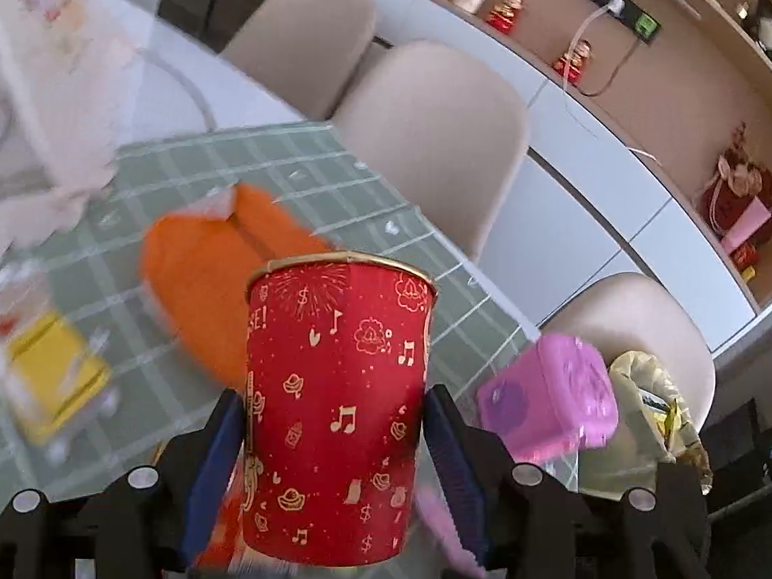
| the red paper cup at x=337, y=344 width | 4.8 cm |
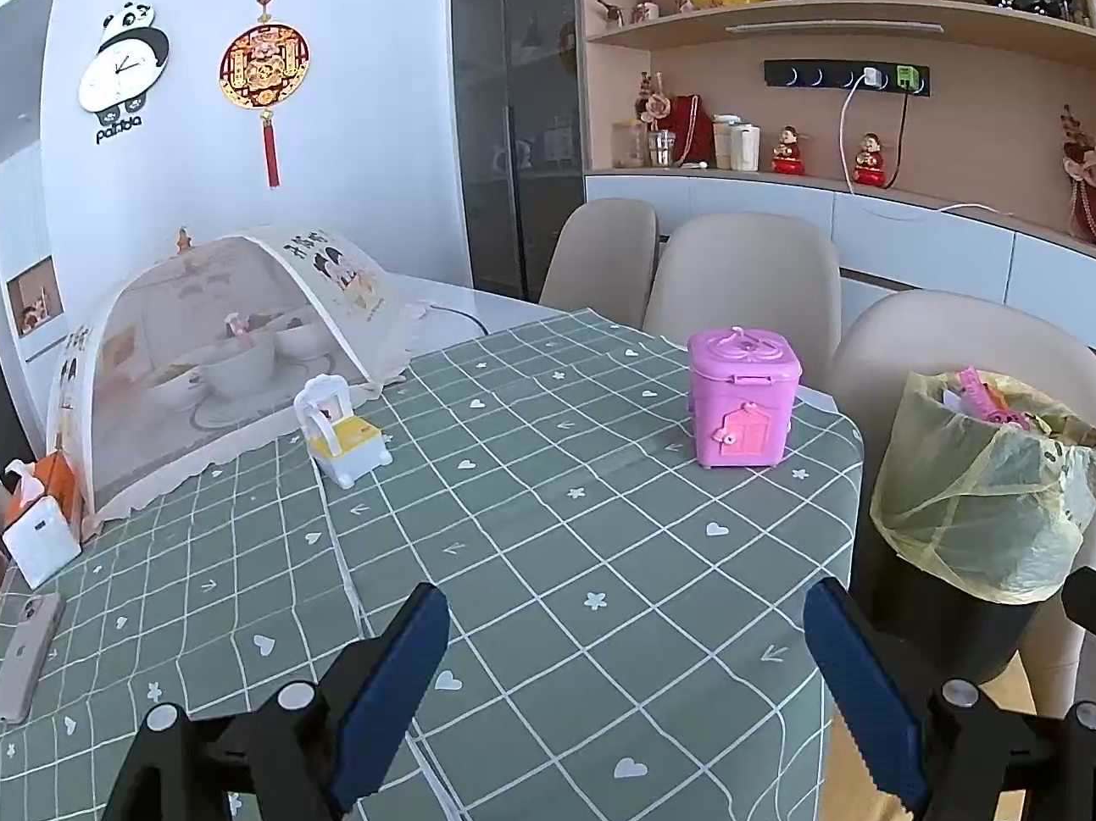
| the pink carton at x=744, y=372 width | 7.8 cm |
